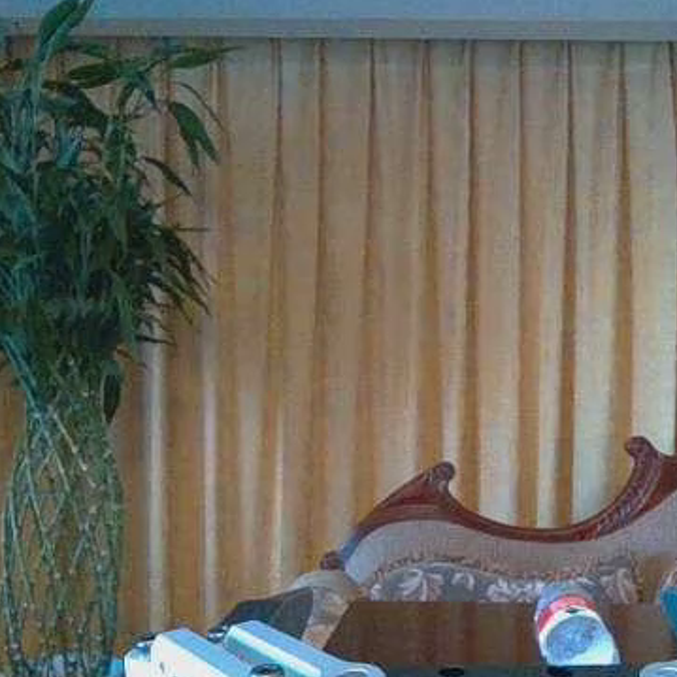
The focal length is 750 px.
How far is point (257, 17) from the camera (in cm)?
242.9
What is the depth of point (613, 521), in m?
2.11
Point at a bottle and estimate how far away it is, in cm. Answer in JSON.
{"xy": [572, 632], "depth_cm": 67.3}
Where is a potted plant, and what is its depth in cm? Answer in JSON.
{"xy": [57, 255], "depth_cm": 186.7}
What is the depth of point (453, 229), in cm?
263.5
